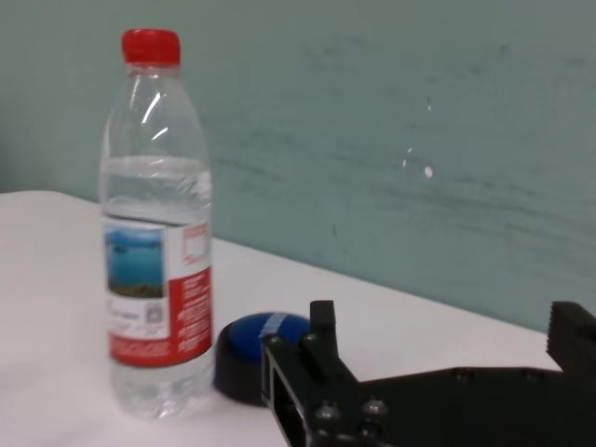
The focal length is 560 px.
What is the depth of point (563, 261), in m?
0.47
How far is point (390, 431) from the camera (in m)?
0.10
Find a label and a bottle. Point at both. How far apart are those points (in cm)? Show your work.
Label: pixel (158, 269), depth ≈ 31.7 cm
Bottle: pixel (154, 174), depth ≈ 30.9 cm
Difference across the image ≈ 5.2 cm
Depth difference = 31.7 - 30.9 = 0.8 cm
Total distance = √(difference across the image² + depth difference²) = √(5.2² + 0.8²) = 5.3 cm
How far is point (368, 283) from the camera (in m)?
0.59
